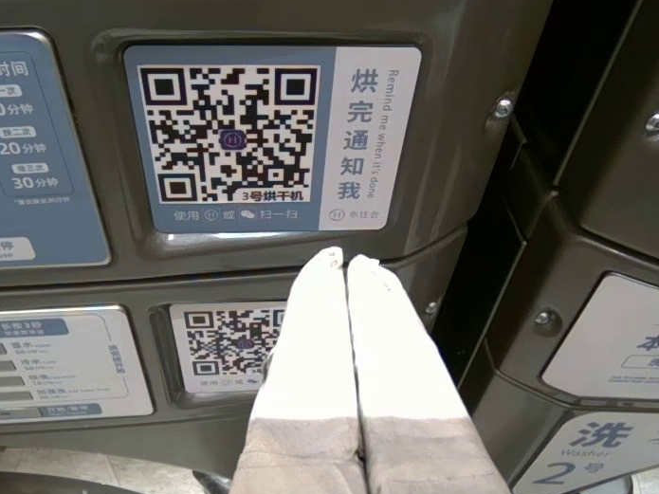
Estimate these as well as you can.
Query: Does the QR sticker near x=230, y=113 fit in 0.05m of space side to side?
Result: no
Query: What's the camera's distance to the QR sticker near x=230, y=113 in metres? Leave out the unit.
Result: 0.221
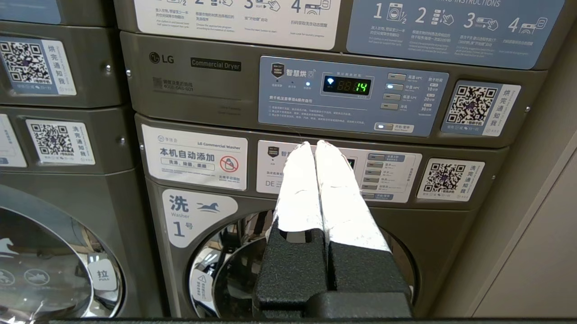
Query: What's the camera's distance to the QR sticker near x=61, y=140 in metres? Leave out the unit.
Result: 0.518
